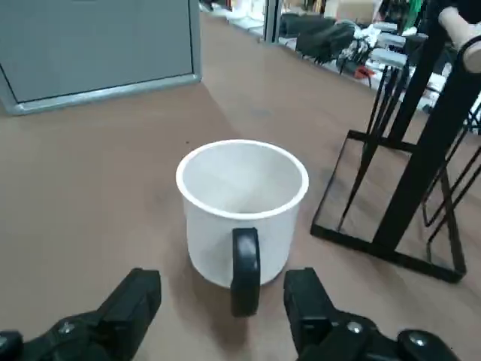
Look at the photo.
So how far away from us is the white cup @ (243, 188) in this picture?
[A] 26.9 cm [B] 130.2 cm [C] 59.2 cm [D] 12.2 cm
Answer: [A] 26.9 cm
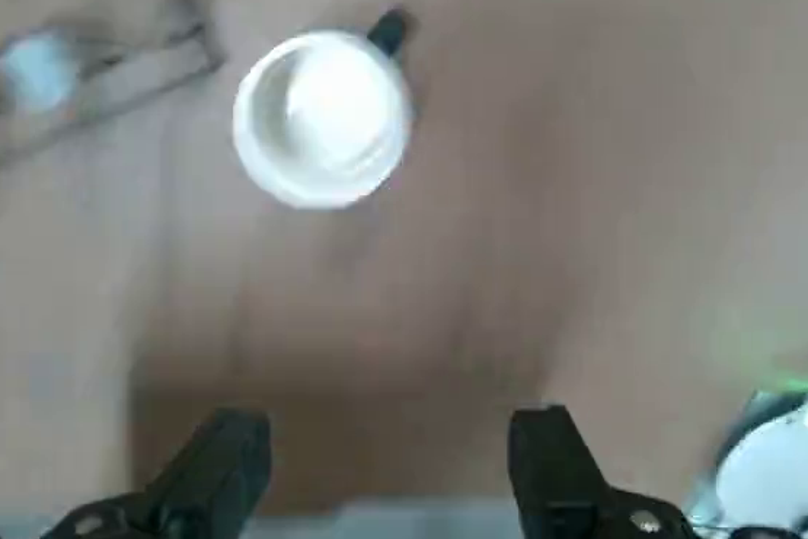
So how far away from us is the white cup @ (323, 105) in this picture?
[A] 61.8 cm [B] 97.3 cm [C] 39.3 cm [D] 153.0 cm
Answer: [C] 39.3 cm
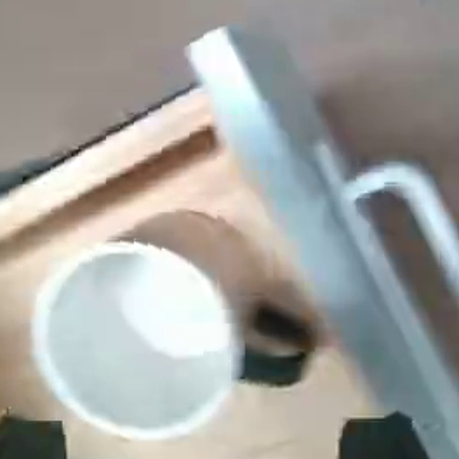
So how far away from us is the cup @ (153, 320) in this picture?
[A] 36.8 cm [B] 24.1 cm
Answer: [A] 36.8 cm
